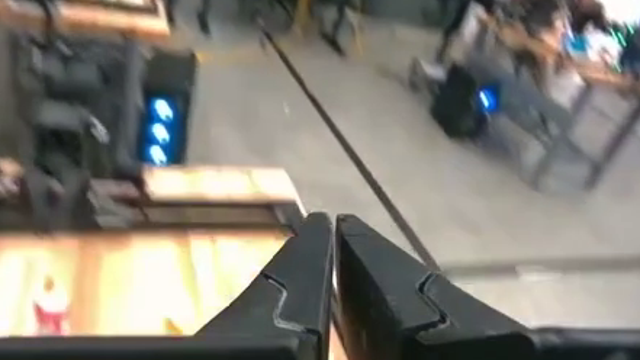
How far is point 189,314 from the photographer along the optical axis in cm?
63.7

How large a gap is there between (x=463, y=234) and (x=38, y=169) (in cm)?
233.1

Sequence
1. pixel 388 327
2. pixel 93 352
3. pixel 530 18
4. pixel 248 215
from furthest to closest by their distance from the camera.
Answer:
pixel 530 18 → pixel 248 215 → pixel 388 327 → pixel 93 352

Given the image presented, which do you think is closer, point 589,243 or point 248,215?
point 248,215

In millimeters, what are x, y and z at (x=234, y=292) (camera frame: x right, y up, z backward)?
(-126, -163, -690)

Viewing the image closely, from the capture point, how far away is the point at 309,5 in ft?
14.93

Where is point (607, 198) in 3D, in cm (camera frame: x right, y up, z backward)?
(202.3, -12.4, -341.6)

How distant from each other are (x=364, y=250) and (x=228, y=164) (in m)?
2.46

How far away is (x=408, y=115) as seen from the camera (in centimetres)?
366.6

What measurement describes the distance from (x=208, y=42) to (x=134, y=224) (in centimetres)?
335.9

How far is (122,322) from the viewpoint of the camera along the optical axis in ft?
1.95

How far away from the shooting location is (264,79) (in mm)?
3540

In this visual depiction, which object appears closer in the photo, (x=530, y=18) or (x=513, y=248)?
(x=513, y=248)

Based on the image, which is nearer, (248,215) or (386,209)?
(248,215)

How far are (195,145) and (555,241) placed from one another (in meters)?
2.09

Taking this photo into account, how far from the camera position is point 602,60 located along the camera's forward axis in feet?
9.91

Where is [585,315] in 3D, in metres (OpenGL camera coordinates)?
(1.252, -0.639, -2.305)

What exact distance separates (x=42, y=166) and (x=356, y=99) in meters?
3.27

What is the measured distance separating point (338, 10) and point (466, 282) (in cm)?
317.2

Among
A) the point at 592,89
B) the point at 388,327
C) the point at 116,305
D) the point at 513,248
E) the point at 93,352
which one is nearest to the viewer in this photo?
the point at 93,352

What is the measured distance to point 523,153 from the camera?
3570mm

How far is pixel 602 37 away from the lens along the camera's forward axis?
121.80 inches

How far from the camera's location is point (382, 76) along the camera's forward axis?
14.004ft
